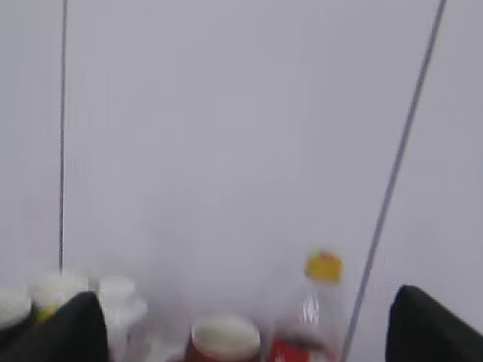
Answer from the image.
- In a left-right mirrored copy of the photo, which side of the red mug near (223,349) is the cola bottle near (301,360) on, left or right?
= left
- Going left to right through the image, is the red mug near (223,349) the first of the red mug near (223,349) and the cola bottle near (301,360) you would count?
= yes
